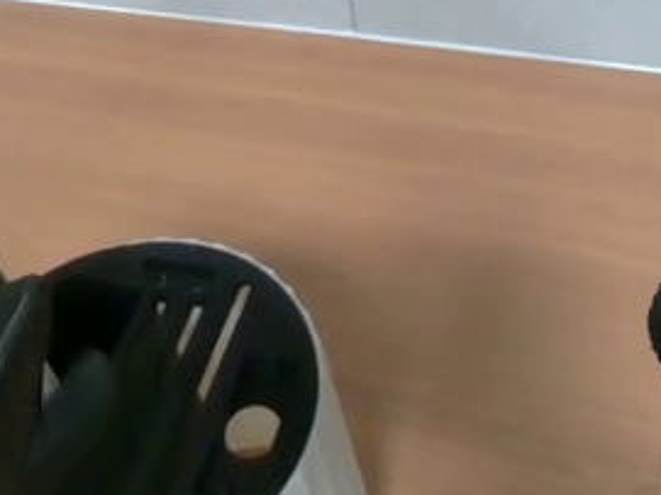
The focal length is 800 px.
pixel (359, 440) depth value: 48 centimeters
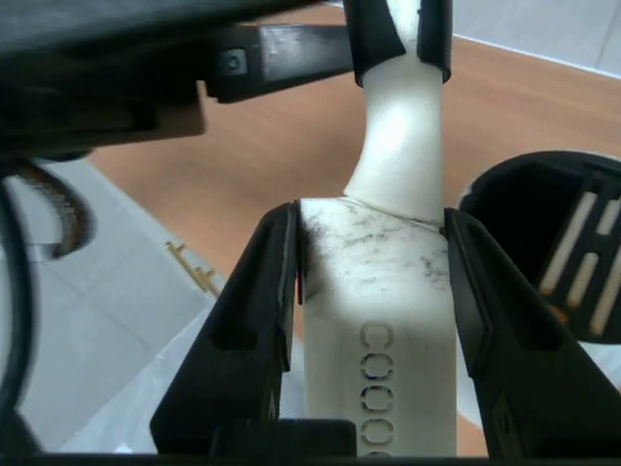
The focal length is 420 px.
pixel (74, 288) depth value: 105 centimeters
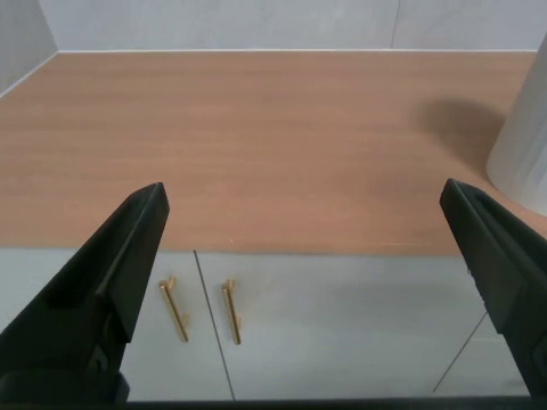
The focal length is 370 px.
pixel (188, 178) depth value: 50 centimeters
